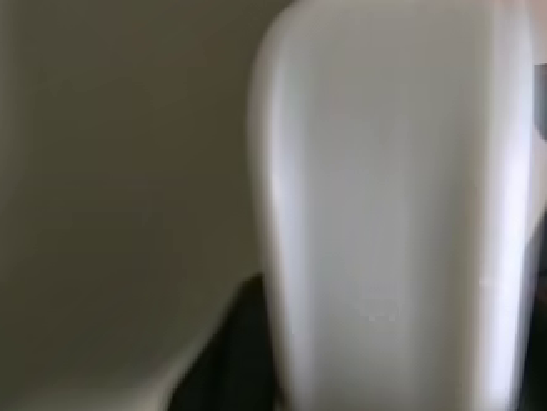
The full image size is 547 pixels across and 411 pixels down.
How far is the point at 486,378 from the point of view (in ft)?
0.26

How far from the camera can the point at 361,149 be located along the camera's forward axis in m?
0.08

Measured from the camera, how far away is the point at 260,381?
0.09 metres

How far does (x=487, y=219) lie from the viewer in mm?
76

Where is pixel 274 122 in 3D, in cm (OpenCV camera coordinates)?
(0.0, -1.0, 8.1)

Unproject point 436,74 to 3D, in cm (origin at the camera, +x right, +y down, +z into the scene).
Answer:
(1.8, -1.4, 7.2)

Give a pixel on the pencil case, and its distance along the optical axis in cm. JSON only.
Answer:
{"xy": [396, 271], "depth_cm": 8.1}

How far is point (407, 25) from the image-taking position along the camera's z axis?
0.239 ft

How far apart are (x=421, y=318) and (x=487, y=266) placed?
1.1 cm

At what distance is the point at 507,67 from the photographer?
72 millimetres

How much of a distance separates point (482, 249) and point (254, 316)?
0.04 metres

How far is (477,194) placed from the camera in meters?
0.07

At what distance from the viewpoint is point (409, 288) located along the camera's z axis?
0.08 metres

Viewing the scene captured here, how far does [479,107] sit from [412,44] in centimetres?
1.0

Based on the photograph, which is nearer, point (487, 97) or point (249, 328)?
point (487, 97)
